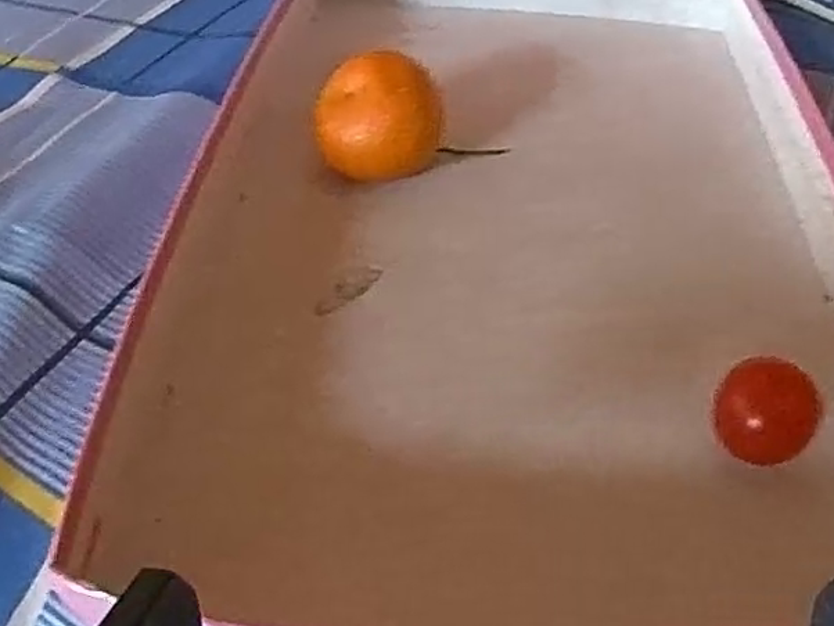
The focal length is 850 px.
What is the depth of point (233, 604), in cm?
16.8
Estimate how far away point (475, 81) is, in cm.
31.1
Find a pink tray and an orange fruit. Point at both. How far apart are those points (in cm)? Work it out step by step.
Pink tray: at (406, 421), depth ~ 20.4 cm
Orange fruit: at (374, 114), depth ~ 24.3 cm
Gap in the image plane ~ 8.7 cm
Depth gap = 24.3 - 20.4 = 3.9 cm
Total distance = sqrt(gap in the image plane**2 + depth gap**2) = sqrt(8.7**2 + 3.9**2) = 9.5 cm
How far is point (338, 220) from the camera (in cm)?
25.2
